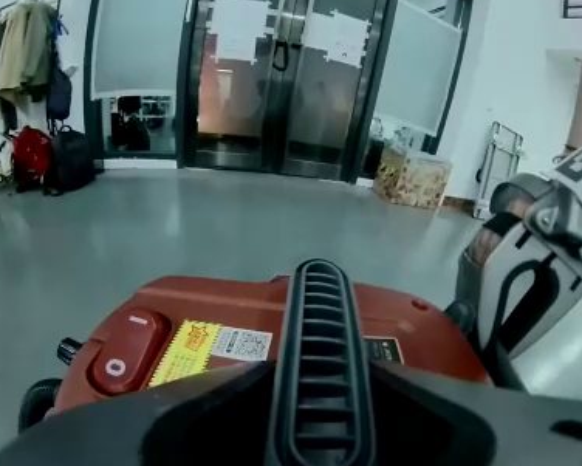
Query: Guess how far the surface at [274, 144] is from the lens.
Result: 2.16 m
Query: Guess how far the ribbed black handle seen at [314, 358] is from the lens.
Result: 0.08 m
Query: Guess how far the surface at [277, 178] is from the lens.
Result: 2.16 m
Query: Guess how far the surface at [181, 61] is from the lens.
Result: 1.64 m
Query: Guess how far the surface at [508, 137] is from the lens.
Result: 1.83 m
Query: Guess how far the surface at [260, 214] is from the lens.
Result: 1.42 m
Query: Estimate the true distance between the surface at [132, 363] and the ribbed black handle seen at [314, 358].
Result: 0.11 m
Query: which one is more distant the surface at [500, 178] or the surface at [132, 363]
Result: the surface at [500, 178]
